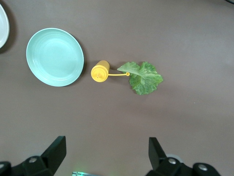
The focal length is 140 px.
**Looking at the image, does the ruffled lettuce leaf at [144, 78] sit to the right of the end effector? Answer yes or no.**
yes

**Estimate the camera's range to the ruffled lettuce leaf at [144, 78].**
approximately 51.5 cm

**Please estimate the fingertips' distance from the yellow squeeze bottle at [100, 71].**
approximately 23.9 cm

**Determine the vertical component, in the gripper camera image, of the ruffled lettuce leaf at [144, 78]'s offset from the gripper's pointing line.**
up by 5.7 cm

